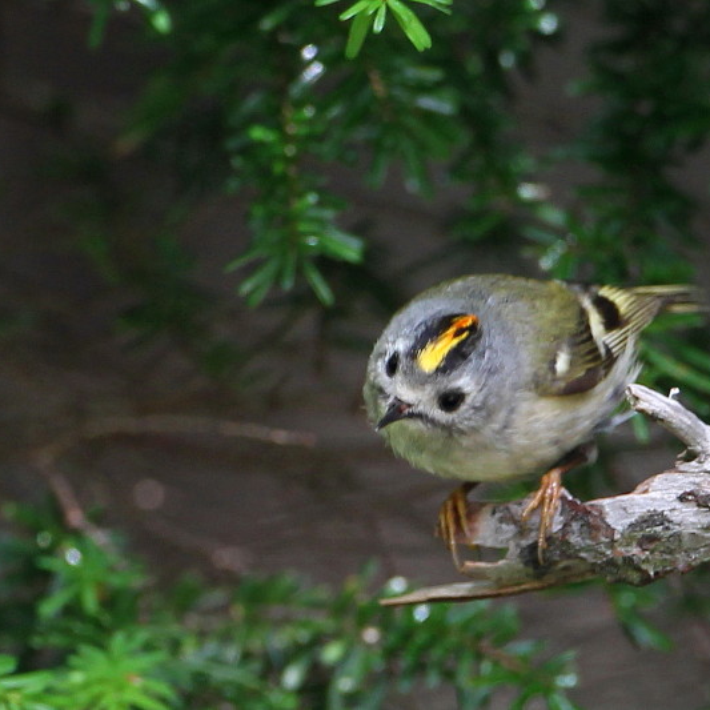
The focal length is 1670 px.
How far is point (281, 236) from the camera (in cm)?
33.6
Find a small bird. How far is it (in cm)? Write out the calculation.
Position in the image: (508, 381)
Endpoints: (385, 437), (694, 291)
Size in pixels = √((694 - 385)² + (437 - 291)²) = 342 px
Actual size ≈ 7.0 cm
Distance from the camera = focal length · actual size / size in pixels = 1670 · 7.0 / 342 = 34.2 cm
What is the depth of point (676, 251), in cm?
37.5
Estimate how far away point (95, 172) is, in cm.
43.9
